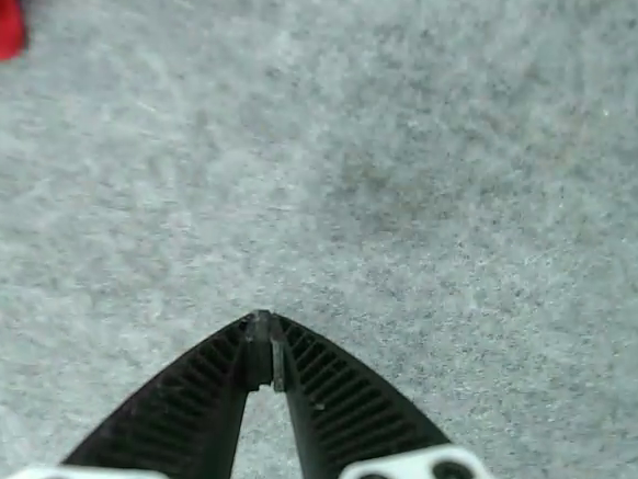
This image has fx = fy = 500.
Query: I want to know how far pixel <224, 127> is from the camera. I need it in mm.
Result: 132 mm
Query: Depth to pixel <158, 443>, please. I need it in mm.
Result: 83 mm
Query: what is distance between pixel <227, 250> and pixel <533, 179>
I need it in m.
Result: 0.091 m
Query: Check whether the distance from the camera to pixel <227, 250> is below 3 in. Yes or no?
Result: no
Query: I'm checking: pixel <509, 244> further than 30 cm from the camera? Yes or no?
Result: no
